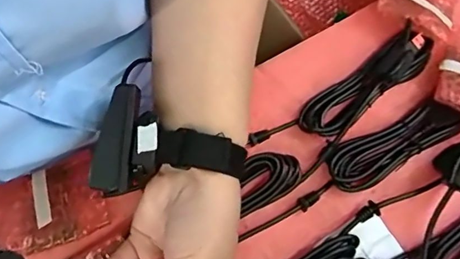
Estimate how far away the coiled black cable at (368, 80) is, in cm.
38.8
